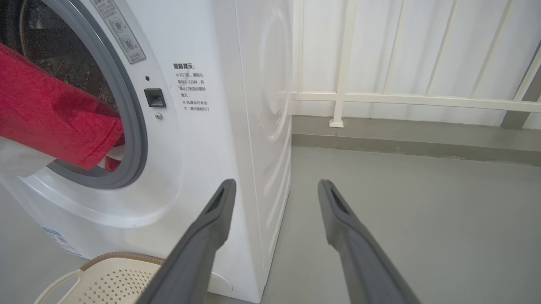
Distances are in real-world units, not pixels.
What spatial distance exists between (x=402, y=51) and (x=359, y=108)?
0.33m

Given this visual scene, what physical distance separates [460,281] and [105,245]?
2.871 feet

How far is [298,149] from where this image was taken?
1096 millimetres

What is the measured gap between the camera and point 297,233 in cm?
64.6

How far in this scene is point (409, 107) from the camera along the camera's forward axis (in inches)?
44.77

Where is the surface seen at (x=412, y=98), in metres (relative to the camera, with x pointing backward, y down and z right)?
(-1.013, -0.351, 0.714)

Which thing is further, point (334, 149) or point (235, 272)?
point (334, 149)

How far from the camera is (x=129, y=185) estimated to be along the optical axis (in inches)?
14.14

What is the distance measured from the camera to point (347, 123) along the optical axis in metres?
1.17

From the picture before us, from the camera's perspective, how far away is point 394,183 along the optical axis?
82.8 cm

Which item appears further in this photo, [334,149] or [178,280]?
[334,149]

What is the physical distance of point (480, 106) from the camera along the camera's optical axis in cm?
94.5

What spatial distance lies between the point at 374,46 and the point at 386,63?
0.351 ft

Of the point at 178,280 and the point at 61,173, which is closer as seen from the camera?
the point at 178,280

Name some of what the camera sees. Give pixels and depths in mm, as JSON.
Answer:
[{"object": "white railing", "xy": [422, 101], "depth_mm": 1004}, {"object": "low grey kerb", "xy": [401, 137], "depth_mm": 1004}]

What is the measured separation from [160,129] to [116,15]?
126mm

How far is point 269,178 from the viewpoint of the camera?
1.371 ft

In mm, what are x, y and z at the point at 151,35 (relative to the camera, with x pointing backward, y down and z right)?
(-189, -124, -110)
